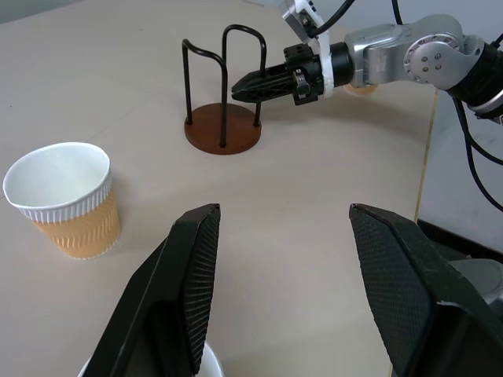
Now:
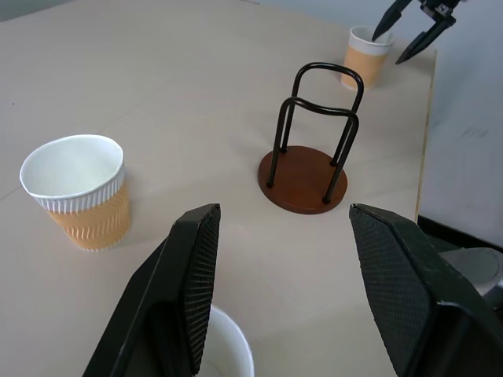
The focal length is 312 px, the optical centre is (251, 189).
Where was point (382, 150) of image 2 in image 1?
[381, 158]
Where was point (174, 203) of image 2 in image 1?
[166, 211]
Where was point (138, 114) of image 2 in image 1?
[134, 118]
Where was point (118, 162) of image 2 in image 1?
[105, 170]
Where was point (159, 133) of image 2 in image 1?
[154, 138]
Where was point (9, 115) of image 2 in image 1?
[4, 119]
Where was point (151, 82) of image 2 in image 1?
[148, 86]
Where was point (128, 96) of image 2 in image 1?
[125, 99]
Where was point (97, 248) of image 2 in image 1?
[85, 257]
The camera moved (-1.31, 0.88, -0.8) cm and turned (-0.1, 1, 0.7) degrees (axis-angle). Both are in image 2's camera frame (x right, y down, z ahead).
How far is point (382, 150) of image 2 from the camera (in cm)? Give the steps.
In image 1: (381, 158)
Lens distortion: small
With the camera's turn undone = (381, 158) rotated by (0.1, -1, -0.7) degrees = (374, 156)
Disparity in x = 374 - 382 = -8 px, too small to triangulate
Depth ~ 41.5 cm
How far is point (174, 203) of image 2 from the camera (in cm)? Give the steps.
In image 1: (166, 211)
Lens distortion: small
With the camera's turn undone = (166, 211) rotated by (0.1, -1, -0.7) degrees = (160, 212)
Disparity in x = 160 - 174 = -14 px
Pixels from centre = 160 - 251 = -91 px
Depth = (focal length * move right - pixels from centre * move ahead) / disparity = (312 * (-1.31) - (-91) * (-0.8)) / (-14) = (-408.72 - 72.8) / (-14) = -481.52 / (-14) = 34.4 cm
